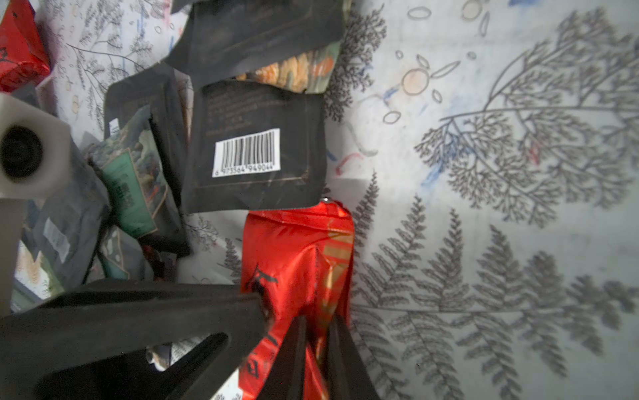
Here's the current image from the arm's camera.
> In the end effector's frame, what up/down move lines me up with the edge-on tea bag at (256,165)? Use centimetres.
5.5 centimetres up
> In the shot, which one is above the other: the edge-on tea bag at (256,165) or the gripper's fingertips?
the edge-on tea bag at (256,165)
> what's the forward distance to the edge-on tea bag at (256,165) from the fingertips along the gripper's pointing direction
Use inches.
1.4 inches
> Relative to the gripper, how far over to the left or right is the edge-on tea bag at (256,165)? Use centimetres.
2.8 centimetres left
